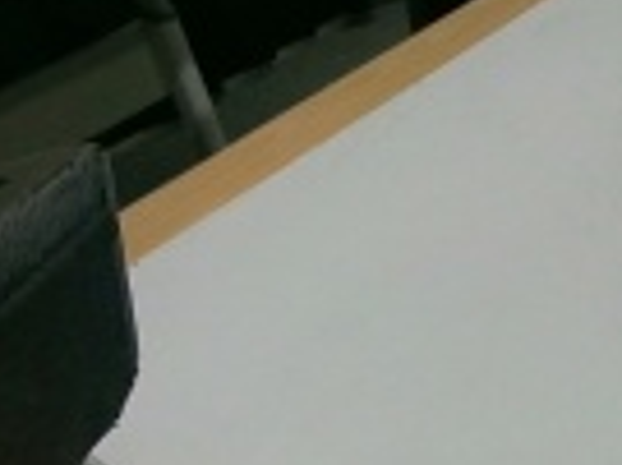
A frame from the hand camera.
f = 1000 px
What's the distance from my viewpoint to the point at (301, 453)? Report lengths in millimeters.
~336 millimetres.
What's the distance from my viewpoint to the point at (440, 71)? Report lengths in millimeters.
~588 millimetres.
What's the distance from my viewpoint to the point at (99, 6)? Report lengths in millimeters.
~2001 millimetres.
What's the distance from my viewpoint to the point at (301, 347)? Report lengths in millimeters.
~388 millimetres.
What's the distance from my viewpoint to the point at (287, 75)? Report lengths in millimeters.
~2452 millimetres.
What's the distance from my viewpoint to the point at (541, 145)? Report lengths in millimeters.
~472 millimetres.
Work out how far the point at (532, 342) is from the camera's viewpoint. Report lengths in millimeters.
~346 millimetres.
Compute the norm of the vector from the point at (440, 71) to the point at (287, 75). Report lengths in millimeters.
~1889 millimetres.
